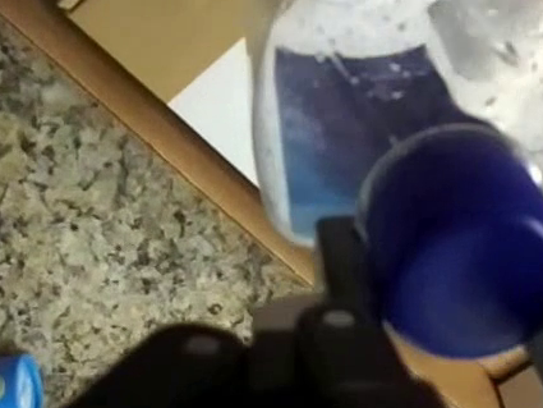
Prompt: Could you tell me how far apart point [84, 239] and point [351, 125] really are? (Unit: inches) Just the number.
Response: 9.8

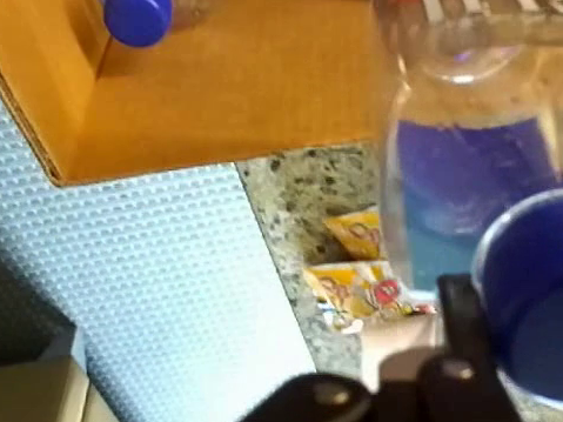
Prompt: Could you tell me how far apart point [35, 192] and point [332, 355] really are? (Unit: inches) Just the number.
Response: 48.9

